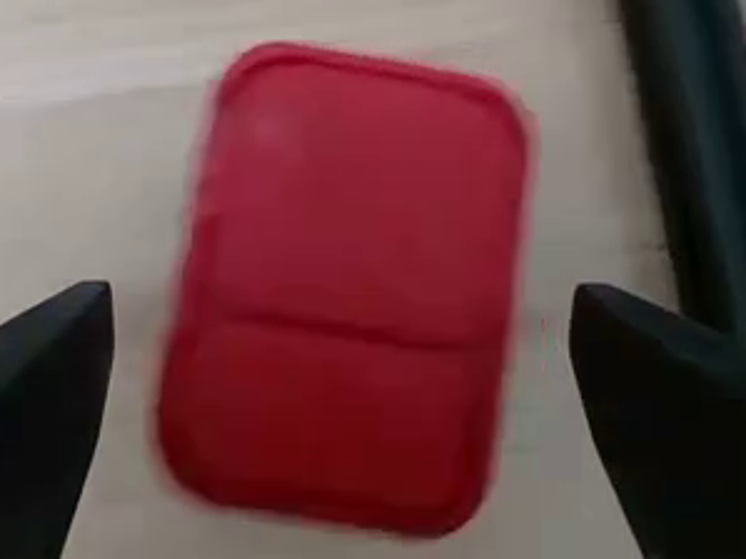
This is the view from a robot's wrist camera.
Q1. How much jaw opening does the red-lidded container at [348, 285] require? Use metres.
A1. roughly 0.046 m

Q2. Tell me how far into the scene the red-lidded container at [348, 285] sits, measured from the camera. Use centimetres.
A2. Its depth is about 11.2 cm.

